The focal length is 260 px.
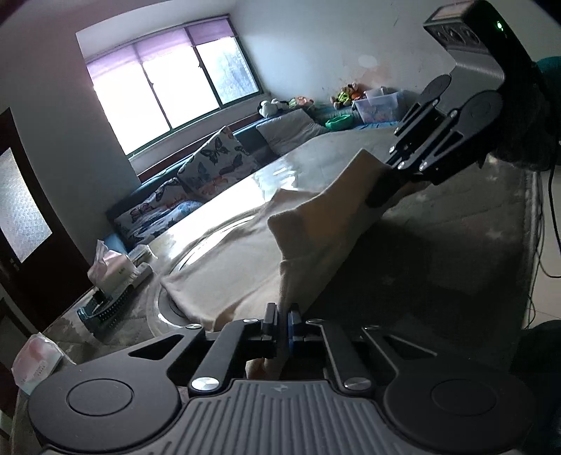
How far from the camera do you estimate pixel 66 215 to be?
1.56 metres

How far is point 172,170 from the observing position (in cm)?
195.1

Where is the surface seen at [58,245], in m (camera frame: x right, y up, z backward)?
(-1.918, 0.004, -1.623)

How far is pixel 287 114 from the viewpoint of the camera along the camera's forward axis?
7.819 ft

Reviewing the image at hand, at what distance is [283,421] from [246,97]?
359.5 cm

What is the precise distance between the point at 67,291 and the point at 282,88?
3308 mm

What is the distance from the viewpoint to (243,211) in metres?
0.52

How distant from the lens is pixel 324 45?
2.06 metres

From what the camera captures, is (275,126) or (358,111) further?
(275,126)

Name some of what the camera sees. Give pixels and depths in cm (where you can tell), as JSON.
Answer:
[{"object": "round glass-topped table", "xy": [456, 245]}, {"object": "cable", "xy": [553, 215]}, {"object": "beige garment", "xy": [245, 252], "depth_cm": 37.7}]

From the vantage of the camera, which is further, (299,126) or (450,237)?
(299,126)

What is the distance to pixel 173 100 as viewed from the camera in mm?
2517

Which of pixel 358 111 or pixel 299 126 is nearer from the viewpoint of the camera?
pixel 358 111

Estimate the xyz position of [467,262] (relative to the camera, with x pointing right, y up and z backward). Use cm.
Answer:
(17.5, -1.5, -20.1)

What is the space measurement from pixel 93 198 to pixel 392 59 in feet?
9.19

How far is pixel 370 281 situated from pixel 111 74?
3296 millimetres

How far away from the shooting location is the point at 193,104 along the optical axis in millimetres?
2680

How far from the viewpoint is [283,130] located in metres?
2.33
